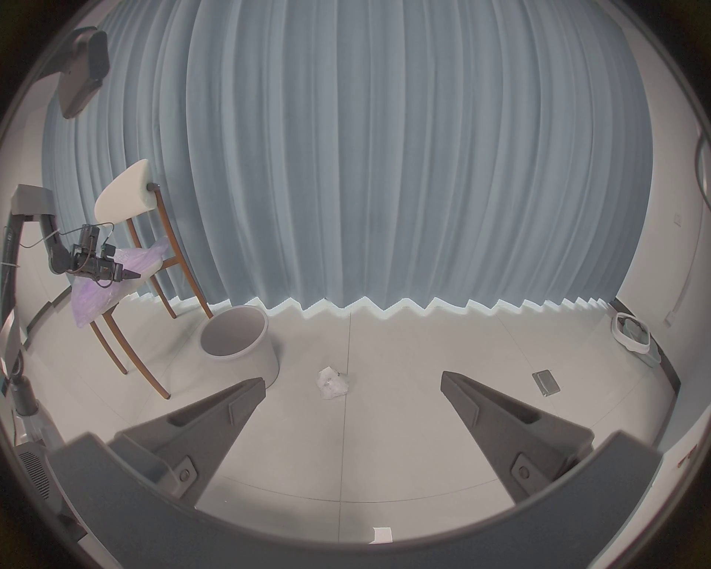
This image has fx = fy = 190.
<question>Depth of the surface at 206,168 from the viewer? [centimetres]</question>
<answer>57.0</answer>
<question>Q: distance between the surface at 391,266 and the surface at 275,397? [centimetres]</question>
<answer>65.4</answer>
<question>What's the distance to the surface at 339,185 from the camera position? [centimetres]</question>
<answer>60.8</answer>
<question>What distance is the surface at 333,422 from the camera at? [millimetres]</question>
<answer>503</answer>
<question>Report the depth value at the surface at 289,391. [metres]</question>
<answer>0.583</answer>
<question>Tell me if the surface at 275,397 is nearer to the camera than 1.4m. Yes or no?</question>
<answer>yes</answer>
